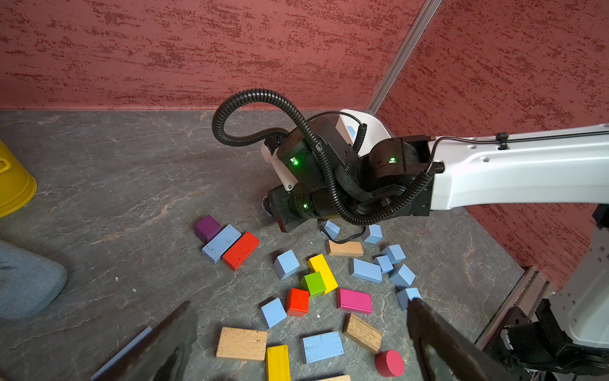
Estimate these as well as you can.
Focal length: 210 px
> If the blue slab at (364, 270) is struck on the side facing away from the red block at (244, 246), which way does it get knocked from the camera's view, right or left?
left
> If a person described the red block at (244, 246) as being to the left of the blue slab at (364, 270) here, did they make an error?
no
> Suppose the wrist-camera picture is spun 180 degrees. Of the red block at (244, 246) or the blue block at (322, 347), which ends up closer to the image's top?
the blue block
